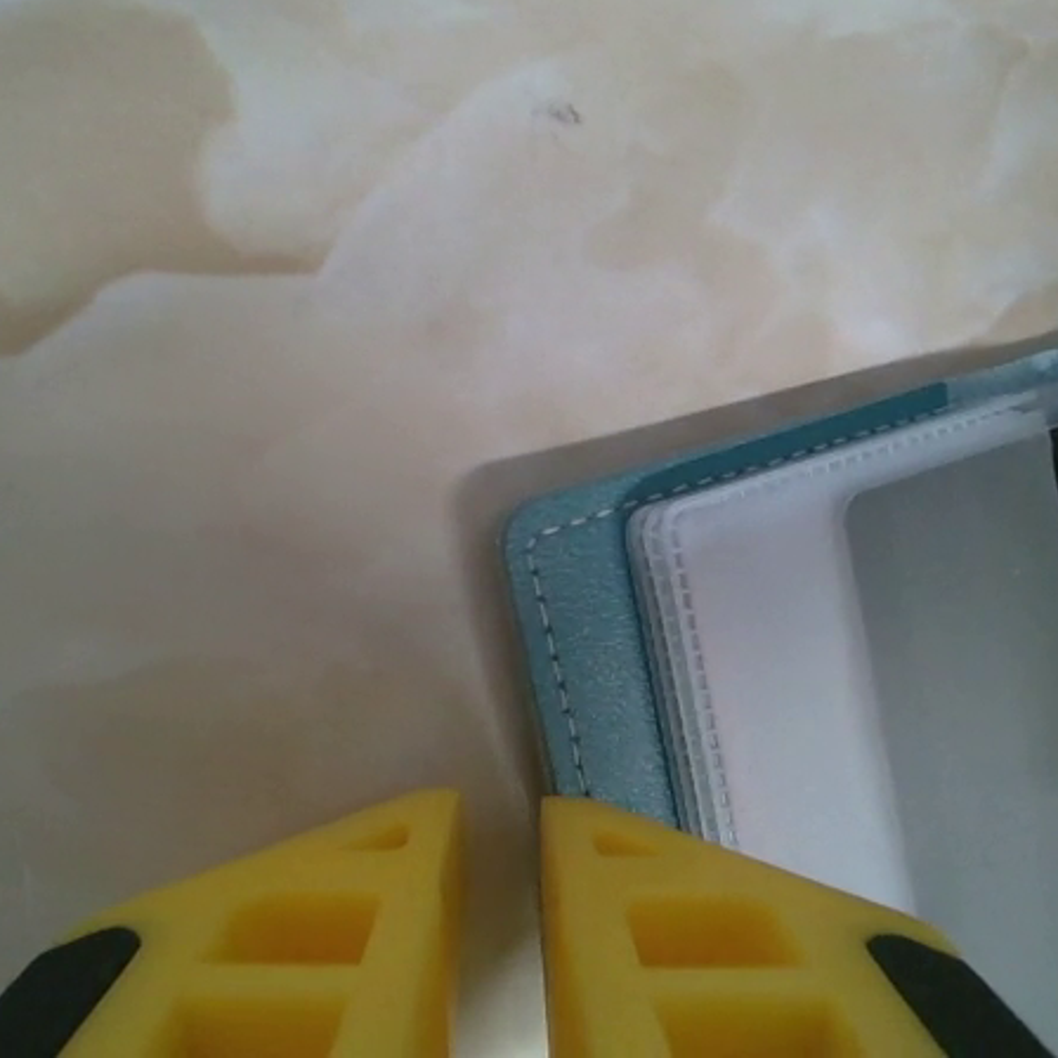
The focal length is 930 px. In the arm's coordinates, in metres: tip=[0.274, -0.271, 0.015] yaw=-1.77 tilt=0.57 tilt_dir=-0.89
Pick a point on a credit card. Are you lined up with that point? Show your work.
Credit card: pixel (985, 730)
Going straight down, the gripper lands at: (494, 828)
Offset right in the picture ≈ 0.058 m
Offset up in the picture ≈ 0.008 m
Picture right, in the arm's axes = (cos(yaw), sin(yaw)) = (cos(-1.77), sin(-1.77)) = (-0.198, -0.980)
Picture up, in the arm's axes = (-sin(yaw), cos(yaw)) = (0.980, -0.198)
Move = offset right × picture right + offset up × picture up = 0.058 × (-0.198, -0.980) + 0.008 × (0.980, -0.198) = (-0.004, -0.058) m
Goal = tip + move = (0.274, -0.271) + (-0.004, -0.058) = (0.270, -0.329) m
Length of the move = √((-0.004)² + (-0.058)²) = 0.058 m
Lined up (within 0.02 m)? 0.058 ≥ 0.02, so no
